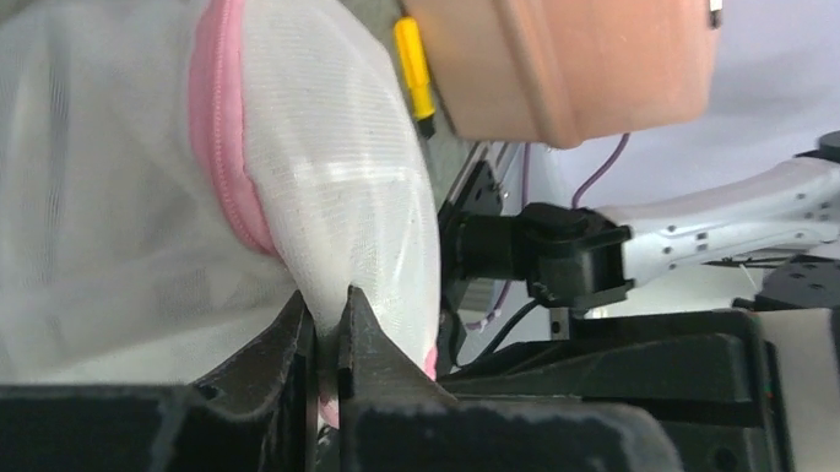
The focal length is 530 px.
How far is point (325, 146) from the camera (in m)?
0.136
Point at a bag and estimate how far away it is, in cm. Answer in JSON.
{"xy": [146, 168], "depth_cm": 21.4}
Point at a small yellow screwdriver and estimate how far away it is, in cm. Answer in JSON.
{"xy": [406, 30], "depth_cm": 43.4}
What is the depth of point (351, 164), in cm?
14.4
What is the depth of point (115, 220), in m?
0.215
